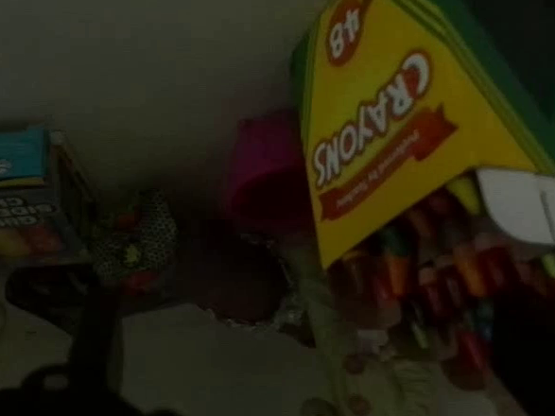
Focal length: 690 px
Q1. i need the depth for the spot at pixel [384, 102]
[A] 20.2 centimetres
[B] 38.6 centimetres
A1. [A] 20.2 centimetres

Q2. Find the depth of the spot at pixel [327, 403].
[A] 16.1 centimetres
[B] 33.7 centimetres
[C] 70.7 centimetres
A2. [B] 33.7 centimetres

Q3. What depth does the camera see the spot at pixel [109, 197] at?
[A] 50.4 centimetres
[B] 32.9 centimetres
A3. [B] 32.9 centimetres

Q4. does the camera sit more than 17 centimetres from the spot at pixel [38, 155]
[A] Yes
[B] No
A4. [A] Yes

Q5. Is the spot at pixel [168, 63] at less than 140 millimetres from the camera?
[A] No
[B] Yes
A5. [A] No

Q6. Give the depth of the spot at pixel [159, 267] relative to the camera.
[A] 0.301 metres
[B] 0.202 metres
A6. [A] 0.301 metres

